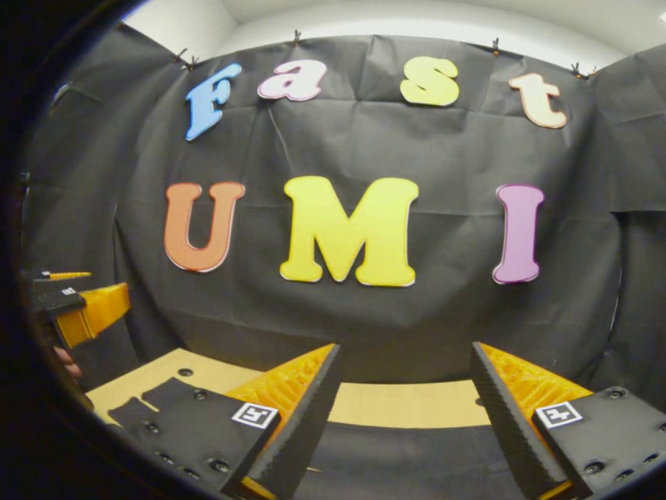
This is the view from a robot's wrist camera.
What distance is the point at (453, 325) from the camera at?
(A) 0.643 meters (B) 0.238 meters (C) 1.056 meters (D) 0.391 meters
(A) 0.643 meters
What distance is the point at (225, 240) from the camera at?
(A) 0.750 meters (B) 0.493 meters (C) 0.323 meters
(A) 0.750 meters
What distance is the point at (555, 121) from the camera at?
(A) 0.463 meters (B) 0.699 meters (C) 1.054 meters
(B) 0.699 meters
What distance is the point at (611, 260) from the camera at?
(A) 1.733 meters (B) 0.566 meters (C) 0.990 meters
(B) 0.566 meters
